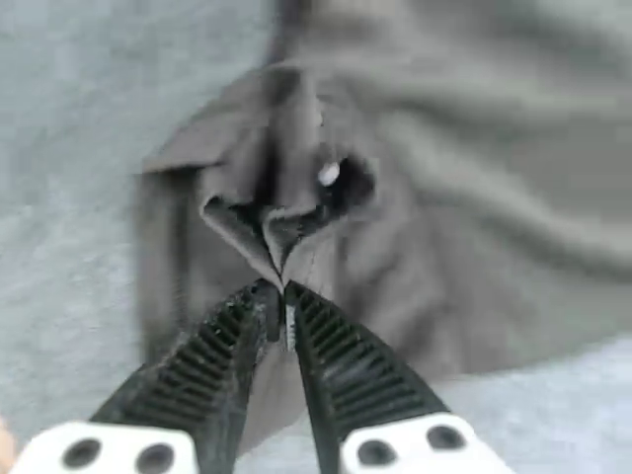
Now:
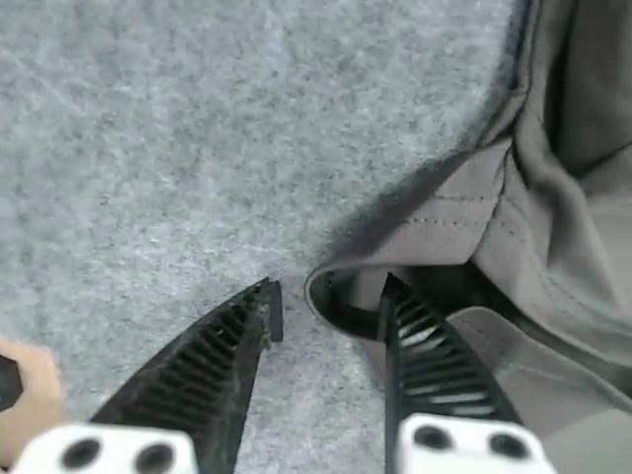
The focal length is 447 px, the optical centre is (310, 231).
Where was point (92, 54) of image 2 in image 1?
out of view
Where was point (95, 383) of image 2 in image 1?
[49, 421]
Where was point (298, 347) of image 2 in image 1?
hidden
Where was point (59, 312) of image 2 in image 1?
out of view
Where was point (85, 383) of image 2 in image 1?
[41, 423]
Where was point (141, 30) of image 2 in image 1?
out of view
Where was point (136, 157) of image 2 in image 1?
out of view
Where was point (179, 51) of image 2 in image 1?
out of view
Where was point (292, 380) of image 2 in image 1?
hidden
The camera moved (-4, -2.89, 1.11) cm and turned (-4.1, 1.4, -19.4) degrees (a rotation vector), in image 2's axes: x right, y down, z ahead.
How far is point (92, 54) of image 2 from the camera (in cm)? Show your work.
Same point in image 1: out of view, so can't triangulate
Depth by eye: about 10.7 cm
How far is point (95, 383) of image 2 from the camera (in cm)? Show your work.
Same point in image 1: (49, 421)
Lens distortion: small
Without the rotation = (49, 421) rotated by (4.1, -1.4, 19.4) degrees = (-3, 290)
Shift in x = -3 - 95 = -98 px
Pixels from centre = -3 - 310 = -313 px
Depth = (focal length * move right - pixels from centre * move ahead) / shift = (447 * (-4) - (-313) * 1.11) / (-98) = (-1788 - (-347.43)) / (-98) = -1440.57 / (-98) = 14.7 cm
